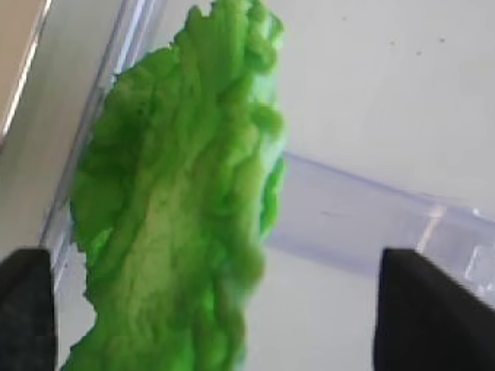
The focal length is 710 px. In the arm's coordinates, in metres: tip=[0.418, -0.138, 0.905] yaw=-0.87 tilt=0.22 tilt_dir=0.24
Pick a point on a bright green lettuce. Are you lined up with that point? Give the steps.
Bright green lettuce: pixel (159, 205)
Spot straight below the gripper: (214, 295)
Error right in the image ≈ -0.007 m
Error up in the image ≈ 0.001 m
Image right, in the arm's axes = (cos(yaw), sin(yaw)) = (cos(-0.87), sin(-0.87)) = (0.645, -0.764)
Image up, in the arm's axes = (-sin(yaw), cos(yaw)) = (0.764, 0.645)
Move = error right × image right + error up × image up = -0.007 × (0.645, -0.764) + 0.001 × (0.764, 0.645) = (-0.004, 0.006) m
New position = tip + move = (0.418, -0.138) + (-0.004, 0.006) = (0.414, -0.132) m
Distance to move = √((-0.004)² + 0.006²) = 0.007 m
Lined up (within 0.02 m)? 0.007 < 0.02, so yes
